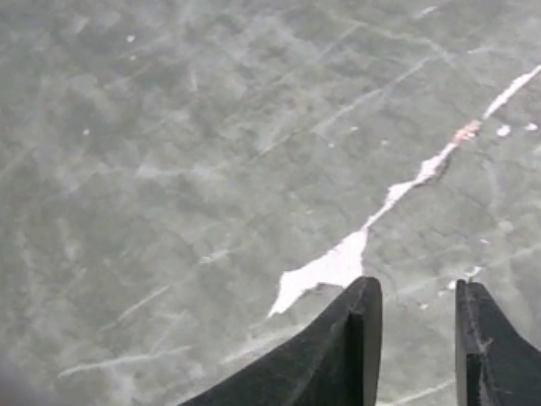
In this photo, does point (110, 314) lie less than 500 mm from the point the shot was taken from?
yes
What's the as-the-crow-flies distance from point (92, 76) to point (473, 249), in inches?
approx. 7.5 in
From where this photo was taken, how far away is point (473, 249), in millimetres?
approx. 192 mm
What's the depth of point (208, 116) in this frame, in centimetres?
approx. 27.1 cm
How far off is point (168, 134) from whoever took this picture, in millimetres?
approx. 278 mm
